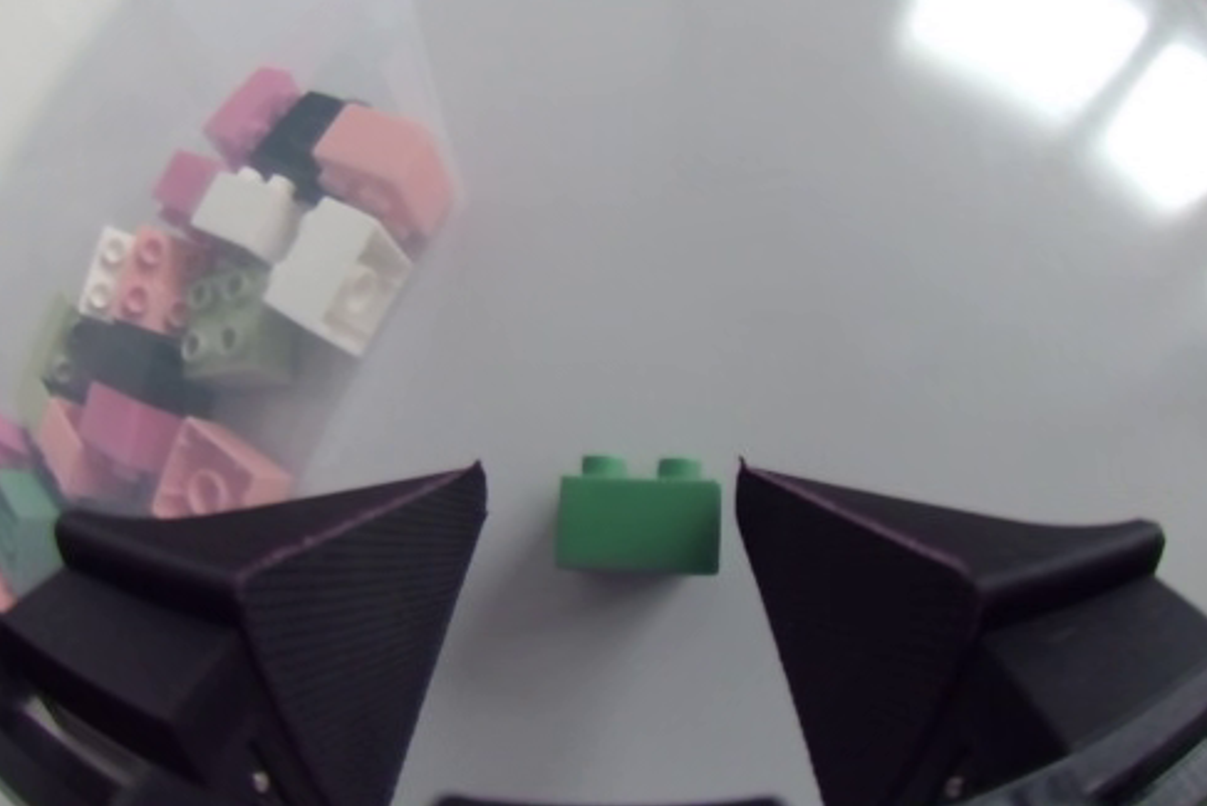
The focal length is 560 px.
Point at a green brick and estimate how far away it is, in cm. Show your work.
Position in the image: (635, 524)
Opposite edges: (559, 511), (718, 518)
Size in the image = sqrt((718 - 559)^2 + (518 - 511)^2) = 159 px
Real size ≈ 3.1 cm
Depth = focal length * real size / size in the image = 560 * 3.1 / 159 = 10.9 cm
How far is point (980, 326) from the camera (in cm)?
14.2
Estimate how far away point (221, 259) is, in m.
0.132
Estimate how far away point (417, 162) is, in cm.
13.7
